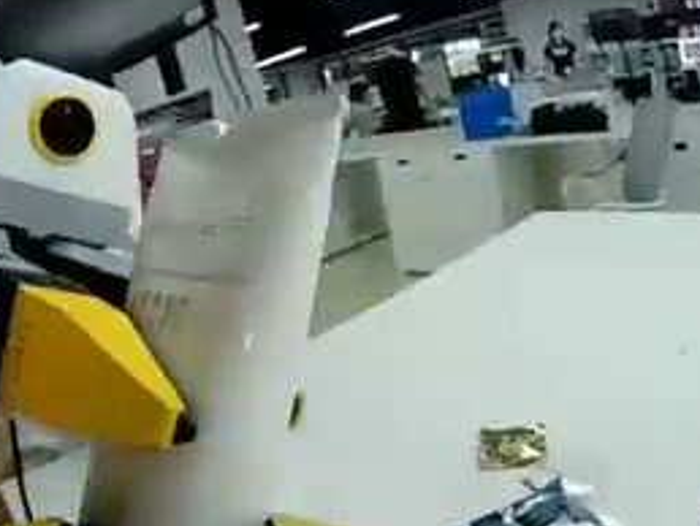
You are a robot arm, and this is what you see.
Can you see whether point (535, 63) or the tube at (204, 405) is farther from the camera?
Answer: point (535, 63)
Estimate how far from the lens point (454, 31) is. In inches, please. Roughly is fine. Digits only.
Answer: 240
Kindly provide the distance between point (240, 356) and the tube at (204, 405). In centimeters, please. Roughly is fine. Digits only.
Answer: 1
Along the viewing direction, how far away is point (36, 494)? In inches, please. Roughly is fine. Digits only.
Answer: 20
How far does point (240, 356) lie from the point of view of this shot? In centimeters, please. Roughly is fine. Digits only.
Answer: 10
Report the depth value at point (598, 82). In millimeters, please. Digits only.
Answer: 5449
